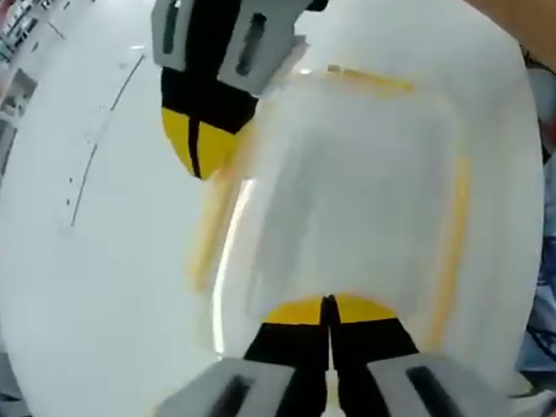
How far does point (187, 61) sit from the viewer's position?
0.098m

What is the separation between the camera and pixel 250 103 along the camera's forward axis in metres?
0.107

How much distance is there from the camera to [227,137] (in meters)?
0.118

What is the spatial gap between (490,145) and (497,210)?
0.068m

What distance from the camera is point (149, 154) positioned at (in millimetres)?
265

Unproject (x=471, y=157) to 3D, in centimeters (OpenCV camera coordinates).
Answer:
(18.0, -4.4, 18.5)

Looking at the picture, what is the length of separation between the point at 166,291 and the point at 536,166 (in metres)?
0.409

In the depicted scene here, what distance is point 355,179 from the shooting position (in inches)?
8.19

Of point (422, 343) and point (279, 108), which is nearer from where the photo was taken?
point (422, 343)

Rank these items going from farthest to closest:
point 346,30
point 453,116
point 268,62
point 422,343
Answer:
point 346,30 > point 453,116 > point 422,343 > point 268,62

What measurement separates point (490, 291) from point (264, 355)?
215 millimetres

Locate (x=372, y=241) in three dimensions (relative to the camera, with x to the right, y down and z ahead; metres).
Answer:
(0.076, 0.028, 0.197)

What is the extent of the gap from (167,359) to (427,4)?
55.0cm

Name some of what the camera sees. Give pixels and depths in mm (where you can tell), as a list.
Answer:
- white table [88, 250]
- storage box [342, 190]: 209 mm

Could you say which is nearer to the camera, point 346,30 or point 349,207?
point 349,207

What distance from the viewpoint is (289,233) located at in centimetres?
21.3

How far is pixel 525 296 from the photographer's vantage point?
0.149 m

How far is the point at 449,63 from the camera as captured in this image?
20.4cm
